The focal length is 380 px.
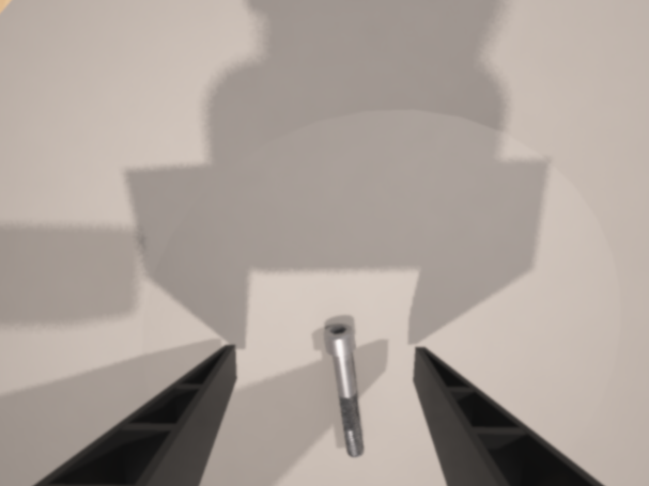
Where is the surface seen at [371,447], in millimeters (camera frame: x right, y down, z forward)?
(16, 70, 129)

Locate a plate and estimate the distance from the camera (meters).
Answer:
[324,214], 0.108 meters

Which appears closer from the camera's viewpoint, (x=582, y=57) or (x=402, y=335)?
(x=582, y=57)

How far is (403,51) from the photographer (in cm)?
9.5

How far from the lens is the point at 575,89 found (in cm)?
9.8

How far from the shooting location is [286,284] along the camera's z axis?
113 mm

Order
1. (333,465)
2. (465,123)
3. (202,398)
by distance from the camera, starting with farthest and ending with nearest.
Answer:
(333,465) → (465,123) → (202,398)

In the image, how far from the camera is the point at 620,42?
9.3 cm

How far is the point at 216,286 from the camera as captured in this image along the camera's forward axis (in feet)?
0.37

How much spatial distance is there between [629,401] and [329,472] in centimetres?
10.5

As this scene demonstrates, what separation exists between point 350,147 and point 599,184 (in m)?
0.07

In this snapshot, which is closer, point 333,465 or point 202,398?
point 202,398

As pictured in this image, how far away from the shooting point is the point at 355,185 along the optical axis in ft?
0.35

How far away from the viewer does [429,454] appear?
13.1 centimetres

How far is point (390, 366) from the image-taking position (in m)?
0.12

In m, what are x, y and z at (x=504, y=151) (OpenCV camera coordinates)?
(0.051, -0.026, 0.106)

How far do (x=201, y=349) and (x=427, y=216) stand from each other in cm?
8.0

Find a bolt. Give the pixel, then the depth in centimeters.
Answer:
[345,383], 11.4 centimeters

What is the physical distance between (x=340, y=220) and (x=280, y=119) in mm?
32
